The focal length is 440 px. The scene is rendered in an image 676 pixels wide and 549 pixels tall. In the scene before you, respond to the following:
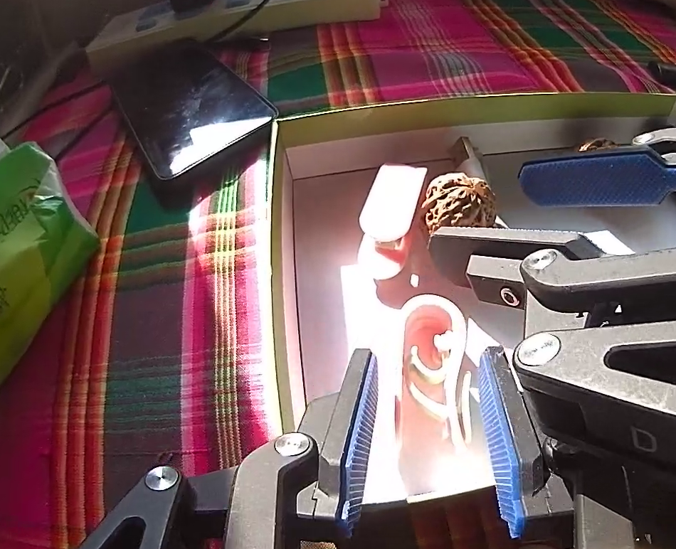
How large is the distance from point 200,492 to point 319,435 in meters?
0.028

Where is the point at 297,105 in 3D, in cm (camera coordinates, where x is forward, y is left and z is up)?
(23.8, 2.6, 9.5)

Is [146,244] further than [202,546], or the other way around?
[146,244]

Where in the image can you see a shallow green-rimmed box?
(279, 220)

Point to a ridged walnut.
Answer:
[458, 200]

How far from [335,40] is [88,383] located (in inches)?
10.28

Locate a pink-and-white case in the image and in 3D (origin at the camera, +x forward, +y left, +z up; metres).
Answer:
[389, 206], at (0.155, -0.018, 0.024)

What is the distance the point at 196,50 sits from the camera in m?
0.282

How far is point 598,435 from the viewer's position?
5.5cm

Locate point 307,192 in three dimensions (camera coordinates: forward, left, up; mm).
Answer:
(196, 15, 37)

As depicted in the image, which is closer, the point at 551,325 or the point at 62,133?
the point at 551,325

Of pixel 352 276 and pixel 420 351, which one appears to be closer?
pixel 420 351

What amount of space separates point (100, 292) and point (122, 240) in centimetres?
2.9

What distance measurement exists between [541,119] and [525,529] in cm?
17.7

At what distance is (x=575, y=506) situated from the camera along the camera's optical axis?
2.29 inches

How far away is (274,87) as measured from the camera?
25.3cm

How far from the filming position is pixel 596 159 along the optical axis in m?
0.113

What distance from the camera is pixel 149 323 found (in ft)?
0.566

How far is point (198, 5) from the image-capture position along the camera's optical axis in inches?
11.86

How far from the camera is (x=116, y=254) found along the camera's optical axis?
195 millimetres
